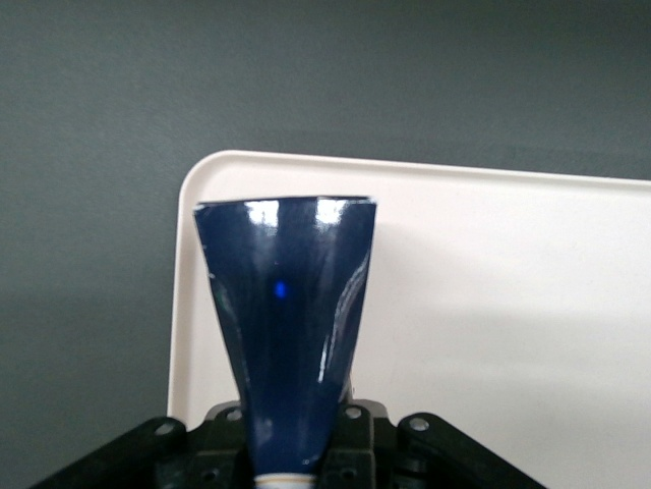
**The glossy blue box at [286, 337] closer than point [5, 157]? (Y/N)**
Y.

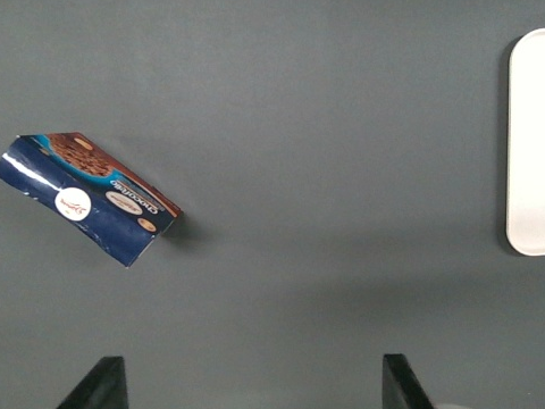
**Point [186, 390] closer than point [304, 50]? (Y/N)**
N.

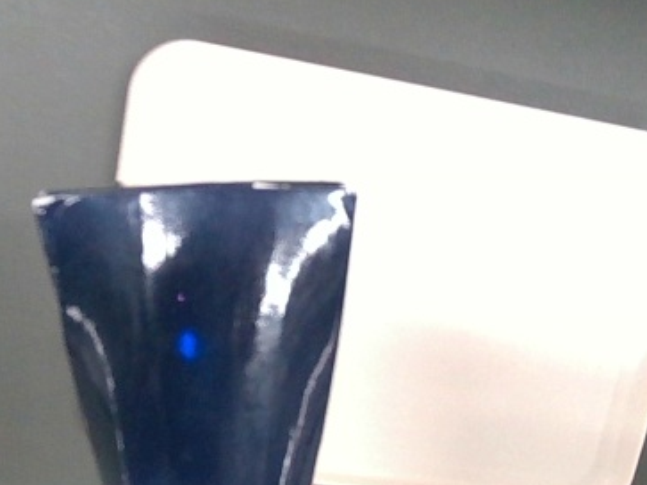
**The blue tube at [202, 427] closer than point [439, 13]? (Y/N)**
Y.

